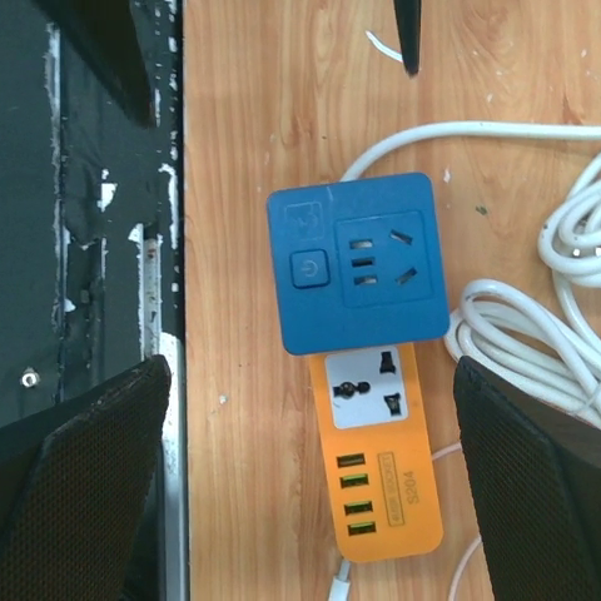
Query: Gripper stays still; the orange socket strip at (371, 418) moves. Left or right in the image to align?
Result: Left
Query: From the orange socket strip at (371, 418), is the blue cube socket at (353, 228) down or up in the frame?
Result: Up
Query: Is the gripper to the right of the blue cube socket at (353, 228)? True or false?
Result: False
